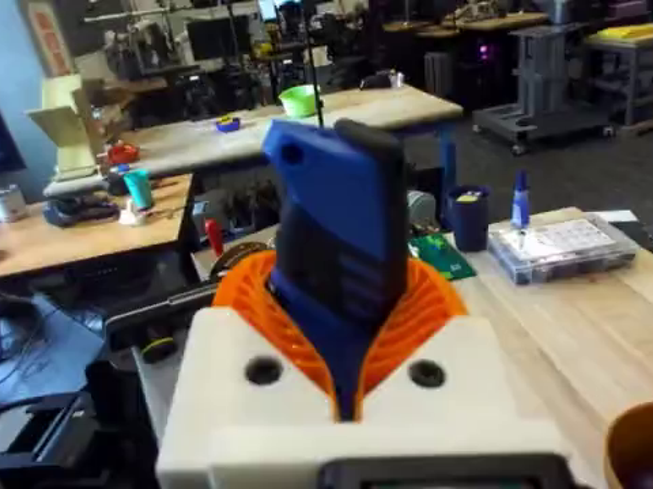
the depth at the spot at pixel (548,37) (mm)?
about 3579 millimetres
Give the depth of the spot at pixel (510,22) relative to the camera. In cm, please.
about 412.1 centimetres
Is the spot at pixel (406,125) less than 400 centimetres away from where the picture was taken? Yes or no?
yes
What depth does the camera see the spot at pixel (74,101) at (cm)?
about 211.0 centimetres
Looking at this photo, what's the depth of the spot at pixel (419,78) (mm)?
about 5342 millimetres
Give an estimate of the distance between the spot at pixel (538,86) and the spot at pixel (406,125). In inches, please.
about 83.7 inches
